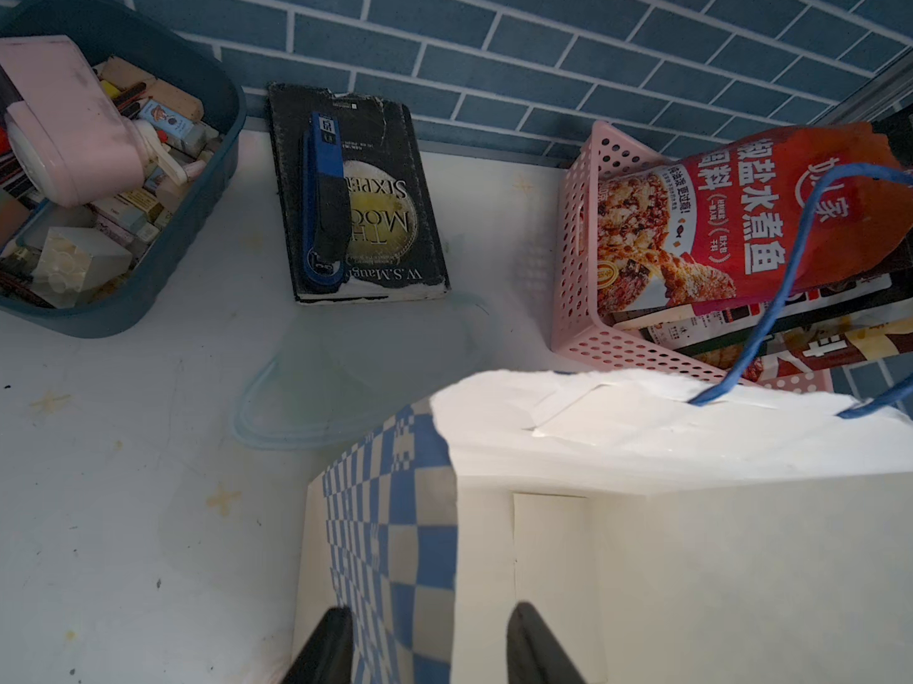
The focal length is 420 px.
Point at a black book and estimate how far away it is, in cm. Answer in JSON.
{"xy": [370, 245], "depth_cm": 40.1}
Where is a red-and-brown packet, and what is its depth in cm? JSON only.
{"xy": [700, 219], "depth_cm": 41.8}
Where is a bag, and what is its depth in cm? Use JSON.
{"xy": [766, 592], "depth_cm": 24.2}
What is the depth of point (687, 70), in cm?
49.3
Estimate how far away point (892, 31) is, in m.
0.498
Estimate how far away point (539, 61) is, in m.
0.445
